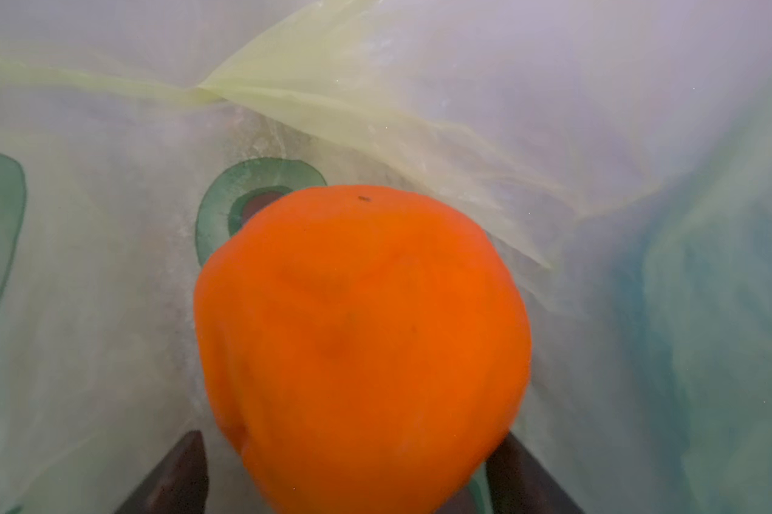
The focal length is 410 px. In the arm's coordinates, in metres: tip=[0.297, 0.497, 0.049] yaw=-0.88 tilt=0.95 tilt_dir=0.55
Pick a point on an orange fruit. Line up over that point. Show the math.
Orange fruit: pixel (356, 356)
Where the gripper would land: (338, 452)
Offset right in the image ≈ -0.003 m
Offset up in the image ≈ 0.015 m
Image right, in the arm's axes = (cos(yaw), sin(yaw)) = (cos(-0.88), sin(-0.88)) = (0.637, -0.771)
Image up, in the arm's axes = (-sin(yaw), cos(yaw)) = (0.771, 0.637)
Move = offset right × image right + offset up × image up = -0.003 × (0.637, -0.771) + 0.015 × (0.771, 0.637) = (0.010, 0.012) m
New position = tip + move = (0.297, 0.497) + (0.010, 0.012) = (0.307, 0.509) m
Distance to move = √(0.010² + 0.012²) = 0.016 m
Lined up to begin with (within 0.02 m)? 0.016 < 0.02, so yes
